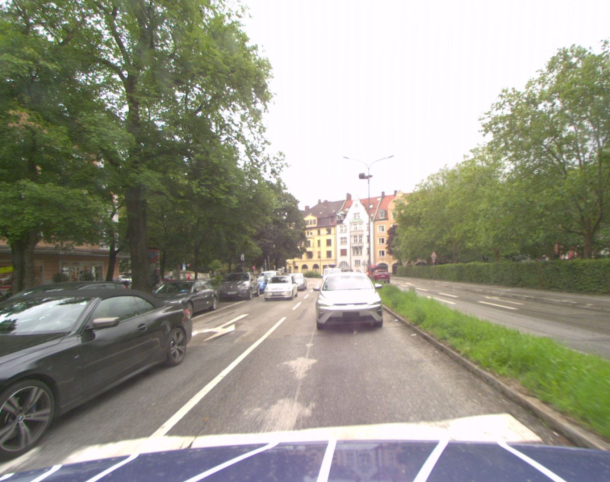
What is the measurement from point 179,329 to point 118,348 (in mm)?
1651

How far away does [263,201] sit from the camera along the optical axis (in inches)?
805

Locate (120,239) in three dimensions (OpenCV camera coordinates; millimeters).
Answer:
(-15317, 25, 29440)

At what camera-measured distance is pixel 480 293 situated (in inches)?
830

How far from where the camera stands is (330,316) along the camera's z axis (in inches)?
335

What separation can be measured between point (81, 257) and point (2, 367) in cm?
4036

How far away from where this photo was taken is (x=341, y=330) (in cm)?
875

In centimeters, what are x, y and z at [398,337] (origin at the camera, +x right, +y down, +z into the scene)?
(235, 239, 780)

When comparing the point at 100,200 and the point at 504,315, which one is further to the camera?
the point at 100,200

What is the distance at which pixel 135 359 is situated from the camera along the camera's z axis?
4648mm

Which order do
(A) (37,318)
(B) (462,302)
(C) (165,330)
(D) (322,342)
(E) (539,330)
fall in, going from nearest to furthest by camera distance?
(A) (37,318), (C) (165,330), (D) (322,342), (E) (539,330), (B) (462,302)

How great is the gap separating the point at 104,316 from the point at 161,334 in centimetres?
85

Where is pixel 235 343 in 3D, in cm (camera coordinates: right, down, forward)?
(-169, 257, 816)

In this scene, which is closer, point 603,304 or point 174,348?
point 174,348

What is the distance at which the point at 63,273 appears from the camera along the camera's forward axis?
102ft

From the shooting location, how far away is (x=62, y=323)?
200 inches

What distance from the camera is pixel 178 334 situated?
580 cm

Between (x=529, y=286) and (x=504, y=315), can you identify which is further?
(x=529, y=286)

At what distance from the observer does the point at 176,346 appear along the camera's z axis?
5907 millimetres

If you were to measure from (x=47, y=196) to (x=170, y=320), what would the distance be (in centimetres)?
943

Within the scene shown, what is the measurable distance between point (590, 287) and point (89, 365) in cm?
2137

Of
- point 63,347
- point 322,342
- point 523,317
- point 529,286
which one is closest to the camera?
point 63,347

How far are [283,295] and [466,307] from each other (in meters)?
9.53
